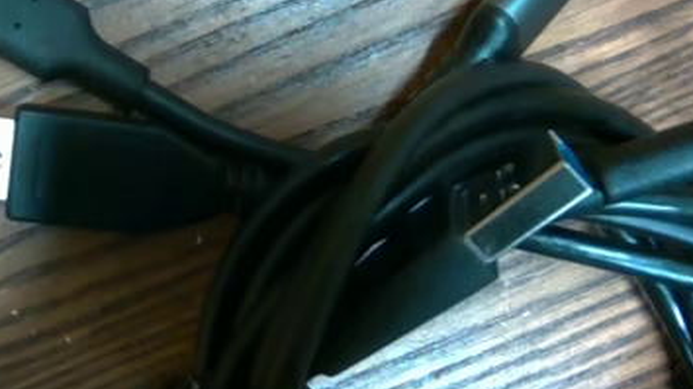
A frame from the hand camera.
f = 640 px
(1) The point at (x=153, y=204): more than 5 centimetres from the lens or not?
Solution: yes
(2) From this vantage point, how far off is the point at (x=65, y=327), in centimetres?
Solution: 9.7 centimetres
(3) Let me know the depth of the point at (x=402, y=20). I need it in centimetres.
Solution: 10.0 centimetres
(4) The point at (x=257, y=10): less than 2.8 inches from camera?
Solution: no
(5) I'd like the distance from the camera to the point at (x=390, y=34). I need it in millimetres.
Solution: 100 millimetres
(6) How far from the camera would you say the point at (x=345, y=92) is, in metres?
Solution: 0.100 metres
